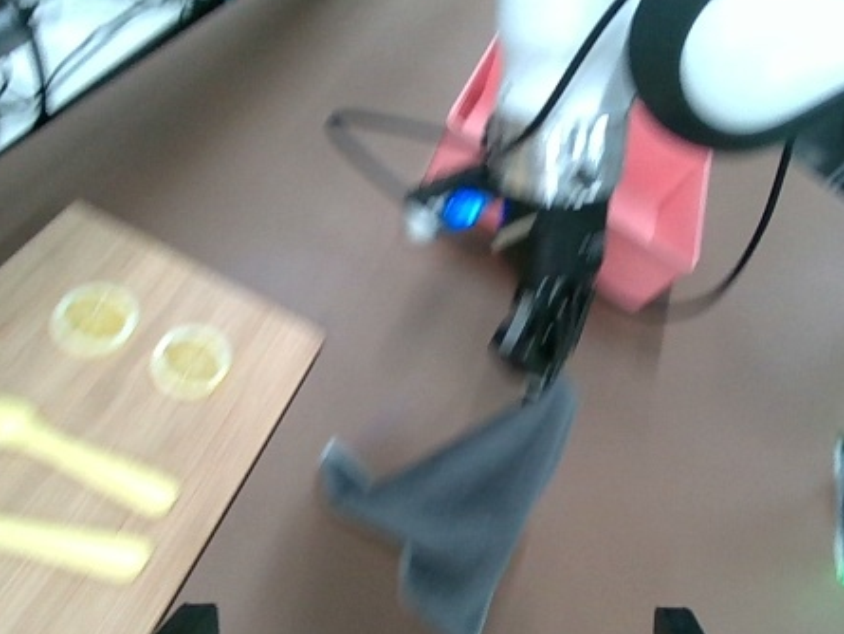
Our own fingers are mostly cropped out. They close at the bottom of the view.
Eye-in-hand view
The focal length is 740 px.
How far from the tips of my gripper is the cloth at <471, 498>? 44 centimetres
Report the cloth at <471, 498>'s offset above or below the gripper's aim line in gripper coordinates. 10 centimetres down
